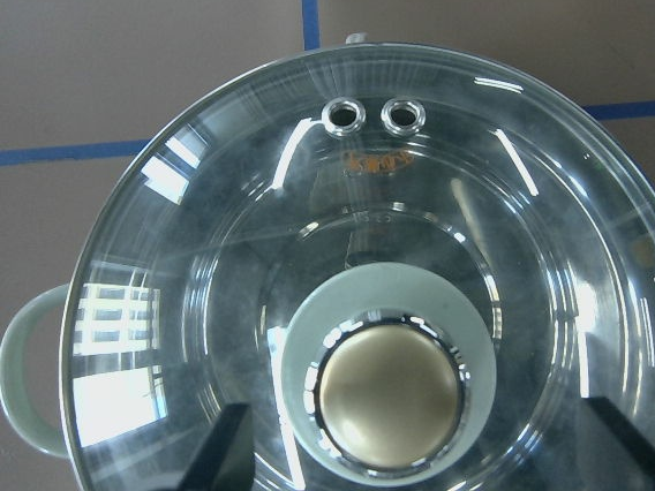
The beige-gold knob at (389, 392) — depth in m? 0.140m
How much lateral travel brings the tool tip in line with the beige-gold knob at (389, 392) in m? 0.007m to the left
up or down in the cam view to aim at the beige-gold knob at (389, 392) up
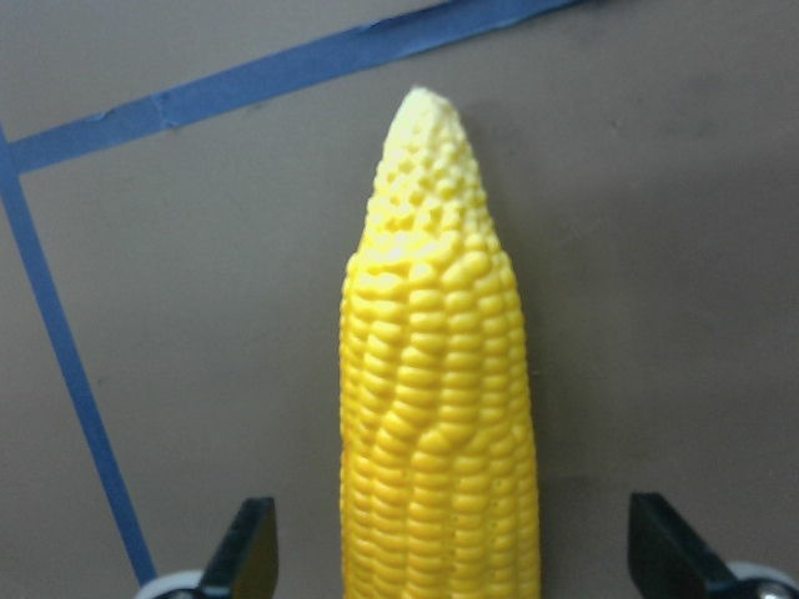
The corn at (437, 413) — depth in m? 0.116m
How much lateral travel brings the tool tip in line with the corn at (437, 413) in m? 0.005m to the left
up or down in the cam view to aim at the corn at (437, 413) up
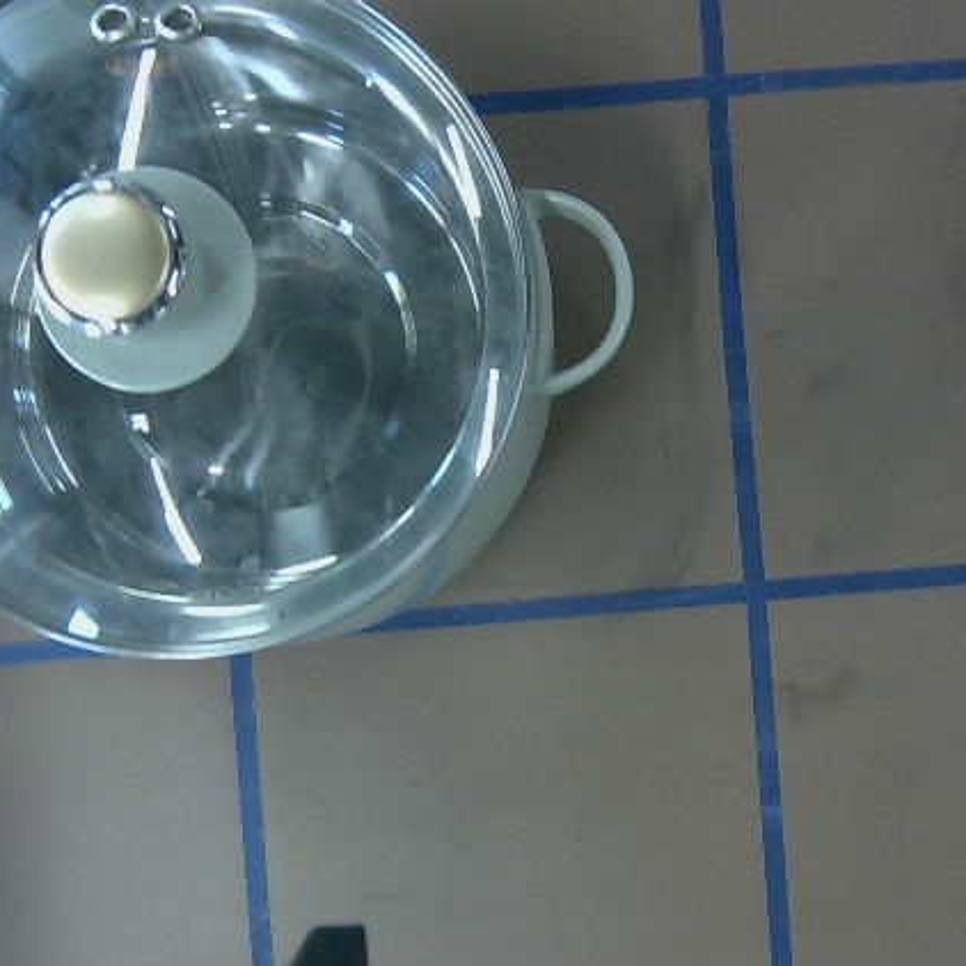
The lid at (326, 413) — depth in m? 0.448m
How much lateral travel brings the tool tip in line with the lid at (326, 413) in m? 0.131m to the left
up or down in the cam view to aim at the lid at (326, 413) up
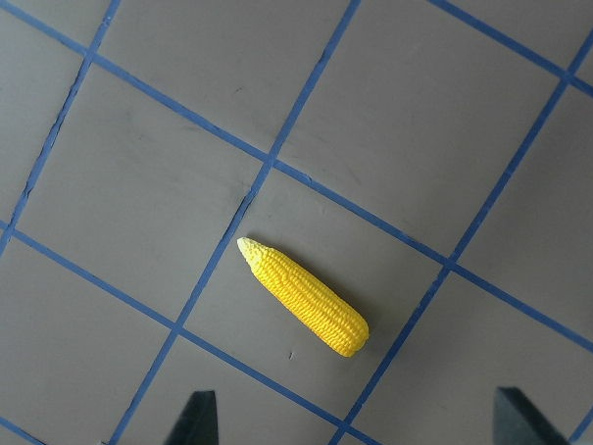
The corn at (304, 300) — depth in m? 0.496m
How much lateral travel brings the tool tip in line with the corn at (304, 300) in m? 0.026m to the left
